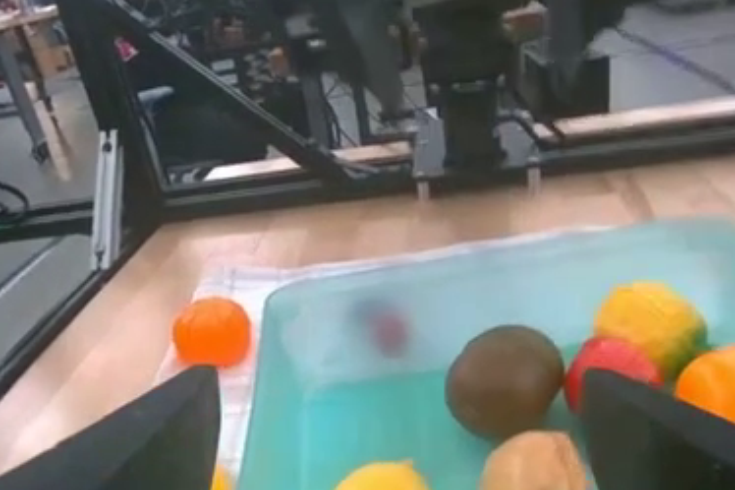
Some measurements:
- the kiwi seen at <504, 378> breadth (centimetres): 4.8
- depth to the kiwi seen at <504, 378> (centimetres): 29.7
